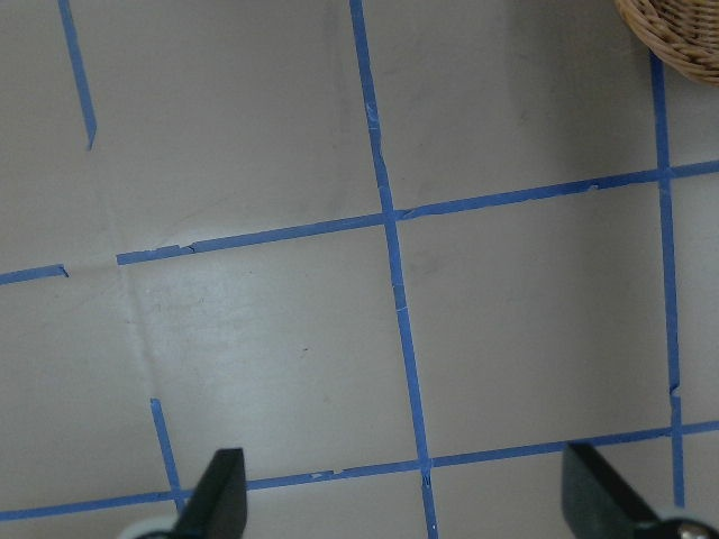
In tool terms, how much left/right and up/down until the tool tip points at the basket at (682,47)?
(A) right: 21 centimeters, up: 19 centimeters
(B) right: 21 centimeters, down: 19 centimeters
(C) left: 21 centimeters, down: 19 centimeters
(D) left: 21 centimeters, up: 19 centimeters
A
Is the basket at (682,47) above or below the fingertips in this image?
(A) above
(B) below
A
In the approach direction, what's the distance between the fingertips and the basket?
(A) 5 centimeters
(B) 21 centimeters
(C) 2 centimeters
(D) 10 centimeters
B
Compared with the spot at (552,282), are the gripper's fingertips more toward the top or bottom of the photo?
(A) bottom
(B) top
A
